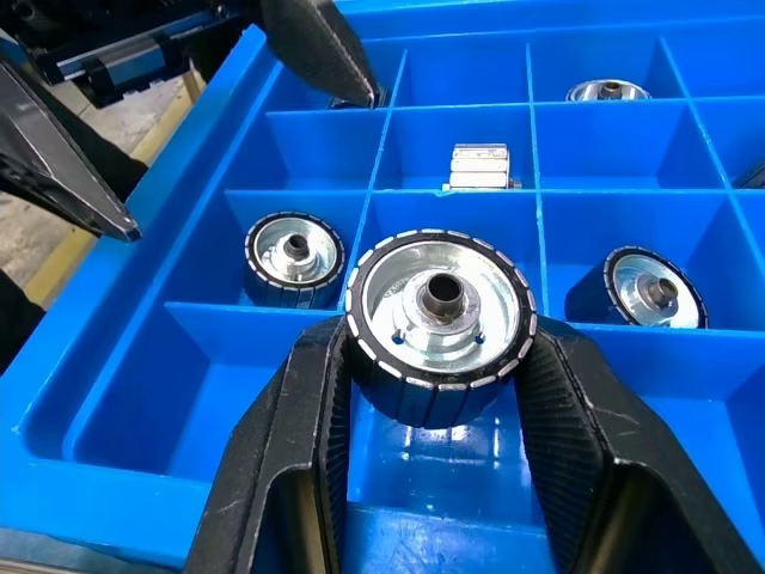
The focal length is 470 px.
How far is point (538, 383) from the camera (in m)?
0.081
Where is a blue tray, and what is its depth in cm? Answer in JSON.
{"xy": [126, 394], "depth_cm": 12.1}
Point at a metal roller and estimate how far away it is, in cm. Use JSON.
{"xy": [442, 310], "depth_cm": 8.4}
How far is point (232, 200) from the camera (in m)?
0.169
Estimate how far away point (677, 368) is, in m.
0.125
